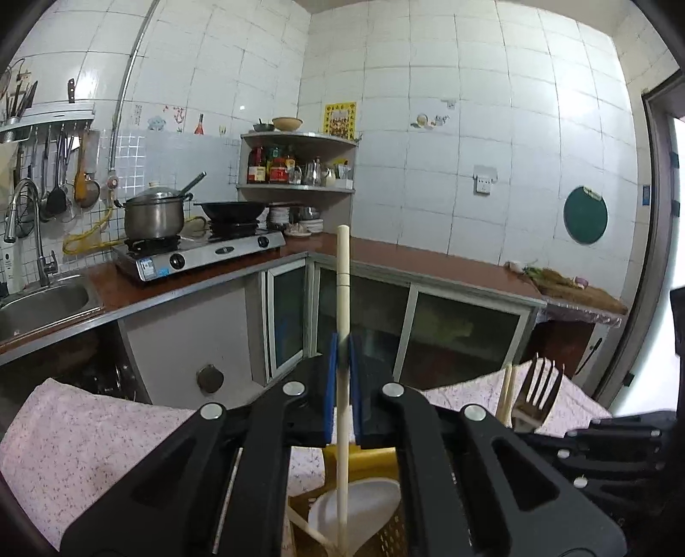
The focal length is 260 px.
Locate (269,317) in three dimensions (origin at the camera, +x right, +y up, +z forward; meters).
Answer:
(-0.321, -0.196, 1.133)

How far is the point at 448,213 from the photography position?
147.6cm

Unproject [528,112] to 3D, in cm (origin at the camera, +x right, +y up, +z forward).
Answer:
(111.3, 96.1, 106.5)

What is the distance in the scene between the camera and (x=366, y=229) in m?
1.75

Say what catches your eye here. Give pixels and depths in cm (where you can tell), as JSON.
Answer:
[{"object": "sink", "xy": [39, 300]}, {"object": "pale upright chopstick", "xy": [343, 274], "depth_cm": 13.3}, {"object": "yellow utensil holder", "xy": [385, 536]}, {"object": "white spoon", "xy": [364, 506]}]

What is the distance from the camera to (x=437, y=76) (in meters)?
1.26

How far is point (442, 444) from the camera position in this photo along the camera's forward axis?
0.170 ft

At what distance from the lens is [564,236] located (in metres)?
1.14

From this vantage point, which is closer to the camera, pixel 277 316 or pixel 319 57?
pixel 277 316

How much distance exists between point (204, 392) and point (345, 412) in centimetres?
108.8

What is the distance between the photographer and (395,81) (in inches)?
54.84

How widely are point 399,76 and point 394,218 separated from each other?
39.33 inches

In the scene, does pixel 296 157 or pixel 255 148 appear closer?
pixel 255 148

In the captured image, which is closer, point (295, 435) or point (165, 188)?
point (295, 435)

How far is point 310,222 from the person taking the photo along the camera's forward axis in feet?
5.71

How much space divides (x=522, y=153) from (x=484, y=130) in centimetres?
26.3

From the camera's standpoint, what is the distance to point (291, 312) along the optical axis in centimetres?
129.1

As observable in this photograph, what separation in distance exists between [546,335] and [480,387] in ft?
3.14
